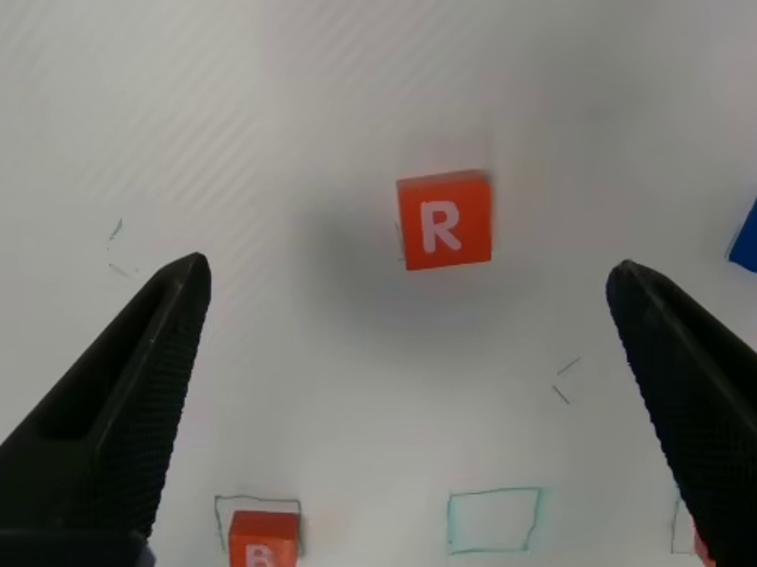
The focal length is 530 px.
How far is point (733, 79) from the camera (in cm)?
17.1
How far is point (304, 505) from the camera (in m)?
0.25
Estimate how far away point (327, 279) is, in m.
0.20
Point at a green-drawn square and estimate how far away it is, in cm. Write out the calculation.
Location: (484, 505)
Edge pixels: (448, 522), (539, 518)
Size in pixels = √((539 - 448)² + (522 - 518)²) = 91 px
Physical size ≈ 4.3 cm
Depth = focal length · physical size / size in pixels = 530 · 4.3 / 91 = 25.0 cm
